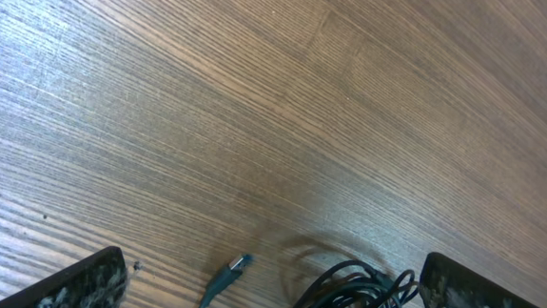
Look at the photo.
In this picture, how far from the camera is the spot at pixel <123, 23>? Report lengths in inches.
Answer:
7.8 inches from the camera.
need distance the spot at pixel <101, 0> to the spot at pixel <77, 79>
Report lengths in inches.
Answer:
Roughly 2.0 inches.
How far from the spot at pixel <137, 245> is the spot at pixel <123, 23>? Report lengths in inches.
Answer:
About 5.7 inches apart.
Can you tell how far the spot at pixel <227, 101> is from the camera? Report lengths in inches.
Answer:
The depth is 8.7 inches.
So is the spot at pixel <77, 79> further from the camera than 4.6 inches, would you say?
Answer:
yes
